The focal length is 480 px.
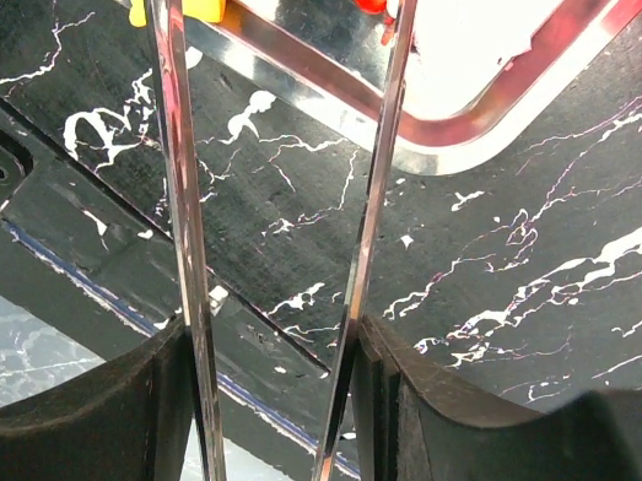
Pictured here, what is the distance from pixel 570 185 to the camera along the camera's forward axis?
0.715 feet

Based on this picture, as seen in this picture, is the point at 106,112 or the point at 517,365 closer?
the point at 106,112

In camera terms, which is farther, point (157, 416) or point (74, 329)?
point (74, 329)

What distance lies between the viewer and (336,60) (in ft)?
0.626

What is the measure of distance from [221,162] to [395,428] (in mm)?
166

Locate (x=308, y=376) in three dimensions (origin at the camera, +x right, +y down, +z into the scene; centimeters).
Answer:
(-0.8, 9.1, 32.1)

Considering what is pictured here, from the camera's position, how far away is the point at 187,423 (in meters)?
0.123

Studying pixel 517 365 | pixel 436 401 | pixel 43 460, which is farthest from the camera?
pixel 517 365

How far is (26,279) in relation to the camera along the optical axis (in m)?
0.280

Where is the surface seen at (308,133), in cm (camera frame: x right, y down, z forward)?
(-0.6, -4.6, 21.1)

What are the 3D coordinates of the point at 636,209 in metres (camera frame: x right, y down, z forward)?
(0.142, -0.014, 0.223)

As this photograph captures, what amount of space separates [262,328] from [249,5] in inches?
7.11

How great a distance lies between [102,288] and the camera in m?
0.283

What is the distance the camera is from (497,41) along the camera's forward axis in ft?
0.601

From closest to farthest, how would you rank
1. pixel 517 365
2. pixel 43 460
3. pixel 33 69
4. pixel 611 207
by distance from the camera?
pixel 43 460
pixel 33 69
pixel 611 207
pixel 517 365

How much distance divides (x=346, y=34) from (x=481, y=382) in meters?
0.227

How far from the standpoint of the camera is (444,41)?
0.604 ft

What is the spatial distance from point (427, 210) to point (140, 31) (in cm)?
14.5

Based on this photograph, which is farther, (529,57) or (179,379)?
(529,57)

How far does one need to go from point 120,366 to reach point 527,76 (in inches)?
6.68

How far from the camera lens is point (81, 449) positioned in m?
0.059

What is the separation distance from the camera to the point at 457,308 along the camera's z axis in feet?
0.883

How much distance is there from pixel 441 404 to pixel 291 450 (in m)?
0.335
